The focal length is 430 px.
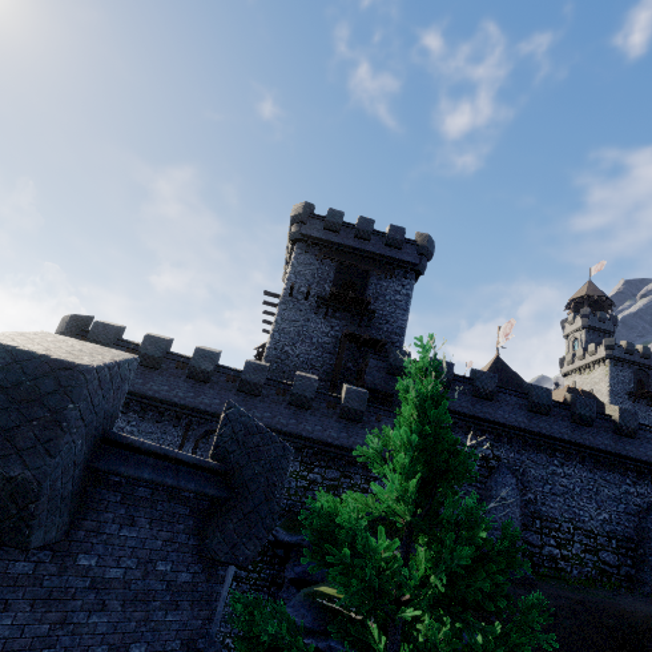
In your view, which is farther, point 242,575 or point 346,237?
point 346,237

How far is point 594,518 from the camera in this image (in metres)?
27.8

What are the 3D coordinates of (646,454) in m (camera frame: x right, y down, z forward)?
(21.28, 8.71, 29.51)

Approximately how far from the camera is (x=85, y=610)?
4.52m

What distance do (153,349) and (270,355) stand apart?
29.4 ft

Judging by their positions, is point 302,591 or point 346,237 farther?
point 346,237

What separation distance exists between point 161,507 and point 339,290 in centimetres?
2926

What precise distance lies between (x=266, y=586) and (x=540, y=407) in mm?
20739

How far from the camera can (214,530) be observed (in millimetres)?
5885

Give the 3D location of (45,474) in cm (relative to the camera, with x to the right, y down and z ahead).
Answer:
(-262, 139, 372)

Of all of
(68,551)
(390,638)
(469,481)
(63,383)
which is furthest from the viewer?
(469,481)

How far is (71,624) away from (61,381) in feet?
9.34

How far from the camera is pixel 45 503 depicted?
12.4 ft

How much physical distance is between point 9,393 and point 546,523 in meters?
31.2

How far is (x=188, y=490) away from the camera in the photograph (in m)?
5.51

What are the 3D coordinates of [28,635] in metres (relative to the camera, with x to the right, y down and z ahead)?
(-3.14, 3.27, 4.06)

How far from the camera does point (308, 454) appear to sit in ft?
77.9

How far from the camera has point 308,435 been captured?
77.7 feet

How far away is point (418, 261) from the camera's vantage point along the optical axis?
34.7 metres

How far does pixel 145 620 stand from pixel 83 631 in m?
0.80

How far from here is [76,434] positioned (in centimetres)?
411

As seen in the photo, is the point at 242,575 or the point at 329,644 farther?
the point at 242,575

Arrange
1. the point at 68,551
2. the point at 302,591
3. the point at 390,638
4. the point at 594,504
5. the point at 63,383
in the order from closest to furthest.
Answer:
the point at 63,383
the point at 68,551
the point at 390,638
the point at 302,591
the point at 594,504
